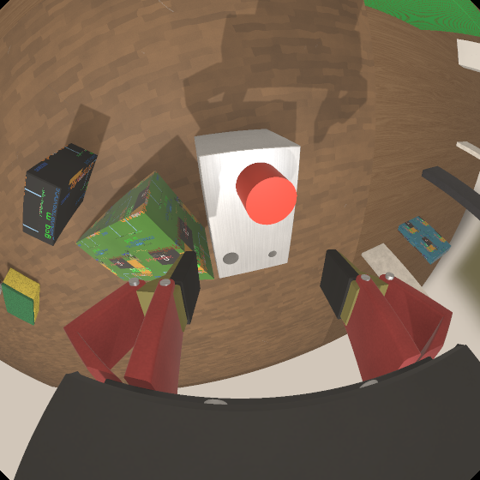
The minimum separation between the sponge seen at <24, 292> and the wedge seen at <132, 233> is 5.4 inches.
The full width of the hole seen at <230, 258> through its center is 0.6 inches.
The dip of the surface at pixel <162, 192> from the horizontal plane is 90°.
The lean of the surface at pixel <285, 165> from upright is 90°.
